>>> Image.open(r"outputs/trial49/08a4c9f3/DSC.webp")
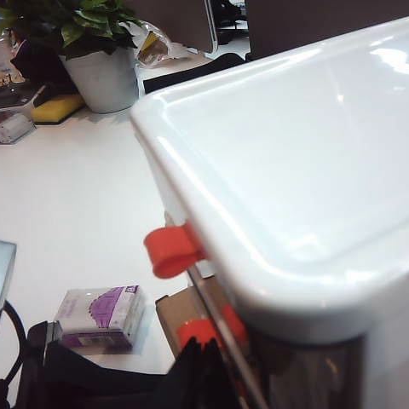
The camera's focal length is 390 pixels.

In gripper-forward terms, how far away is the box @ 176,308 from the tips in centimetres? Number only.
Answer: 12.9
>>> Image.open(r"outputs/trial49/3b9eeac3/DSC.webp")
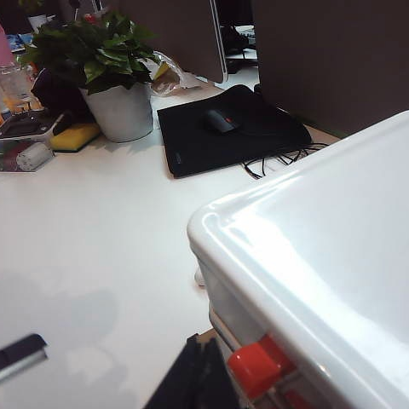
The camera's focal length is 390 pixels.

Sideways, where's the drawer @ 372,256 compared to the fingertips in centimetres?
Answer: right by 5.5
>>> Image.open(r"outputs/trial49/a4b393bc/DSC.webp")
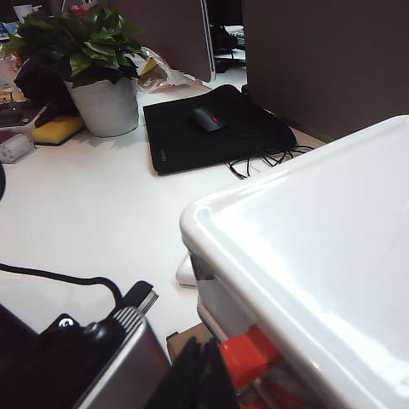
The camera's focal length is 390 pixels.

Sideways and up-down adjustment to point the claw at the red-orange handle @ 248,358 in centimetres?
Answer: right by 1.1, down by 3.6
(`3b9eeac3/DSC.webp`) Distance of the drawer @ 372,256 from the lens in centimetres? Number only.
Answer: 14.0
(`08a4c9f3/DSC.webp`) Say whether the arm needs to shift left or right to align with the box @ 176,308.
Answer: left
